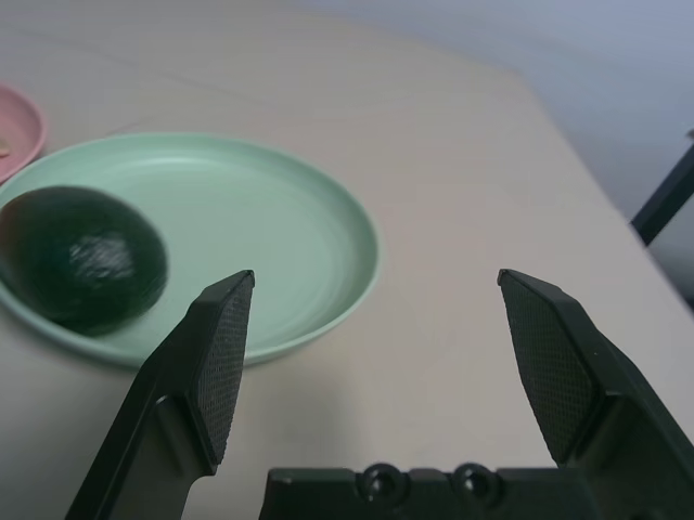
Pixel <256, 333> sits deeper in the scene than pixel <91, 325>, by 3.9cm.
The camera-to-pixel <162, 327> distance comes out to 19.1cm.
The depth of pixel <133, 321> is 18.9cm.
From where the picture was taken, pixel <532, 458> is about 18.6cm away.
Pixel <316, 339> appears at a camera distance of 20.4cm.
